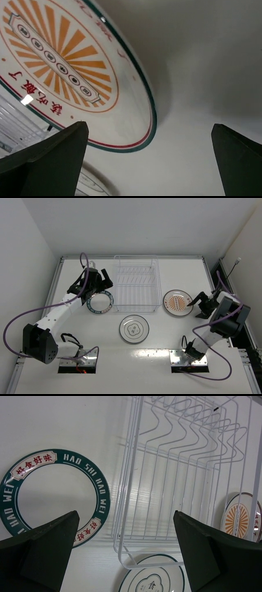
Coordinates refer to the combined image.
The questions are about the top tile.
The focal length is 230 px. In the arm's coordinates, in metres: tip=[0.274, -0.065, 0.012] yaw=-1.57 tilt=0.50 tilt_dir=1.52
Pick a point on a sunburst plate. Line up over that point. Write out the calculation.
Sunburst plate: pixel (57, 58)
Where the gripper would land: (169, 96)
Gap right in the picture ≈ -0.103 m
Gap up in the picture ≈ 0.002 m
Picture right, in the arm's axes = (cos(yaw), sin(yaw)) = (cos(-1.57), sin(-1.57)) = (0.001, -1.000)
Picture up, in the arm's axes = (-sin(yaw), cos(yaw)) = (1.000, 0.001)
Move = gap right × picture right + gap up × picture up = -0.103 × (0.001, -1.000) + 0.002 × (1.000, 0.001) = (0.002, 0.103) m
New position = tip + move = (0.274, -0.065) + (0.002, 0.103) = (0.276, 0.038) m
Distance to move = √(0.002² + 0.103²) = 0.103 m
Already lined up (within 0.02 m)? 0.103 ≥ 0.02, so no
